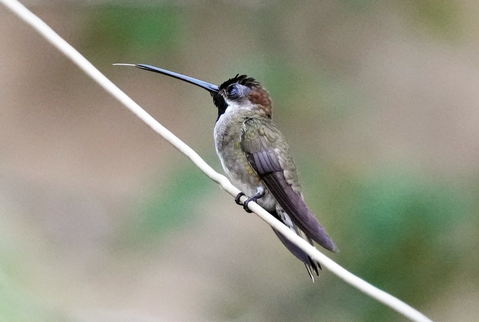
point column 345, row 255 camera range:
38.9 cm
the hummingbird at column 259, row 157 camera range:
29.0 cm
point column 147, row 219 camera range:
42.9 cm
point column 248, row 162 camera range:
29.3 cm
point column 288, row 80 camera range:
42.8 cm
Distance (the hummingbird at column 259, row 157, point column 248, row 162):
0.6 cm
